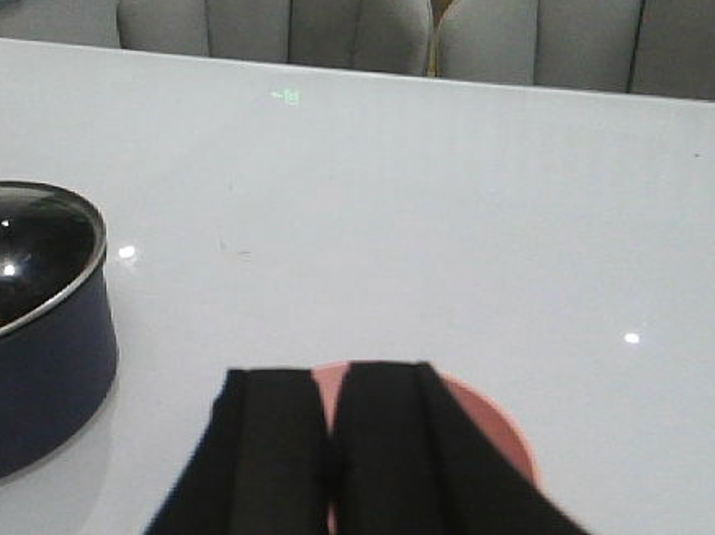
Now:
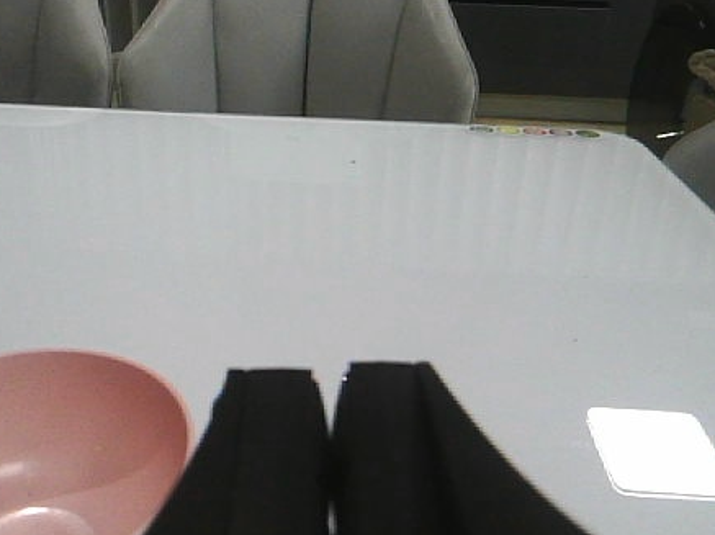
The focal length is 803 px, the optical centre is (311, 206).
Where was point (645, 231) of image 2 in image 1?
out of view
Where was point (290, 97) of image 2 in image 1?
[616, 63]
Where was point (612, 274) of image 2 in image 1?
out of view
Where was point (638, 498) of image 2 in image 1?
out of view
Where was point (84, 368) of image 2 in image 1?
hidden
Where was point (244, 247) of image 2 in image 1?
[569, 250]
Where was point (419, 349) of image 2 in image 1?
out of view
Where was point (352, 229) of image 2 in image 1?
[692, 241]
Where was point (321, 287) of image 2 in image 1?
[655, 307]
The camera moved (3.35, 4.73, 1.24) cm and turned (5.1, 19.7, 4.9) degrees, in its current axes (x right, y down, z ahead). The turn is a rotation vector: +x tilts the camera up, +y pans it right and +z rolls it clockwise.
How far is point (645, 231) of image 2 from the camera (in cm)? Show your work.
Same point in image 1: out of view, so can't triangulate
Depth by eye ≈ 64.3 cm
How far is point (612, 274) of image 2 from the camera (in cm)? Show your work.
Same point in image 1: out of view, so can't triangulate
Depth by eye ≈ 57.7 cm
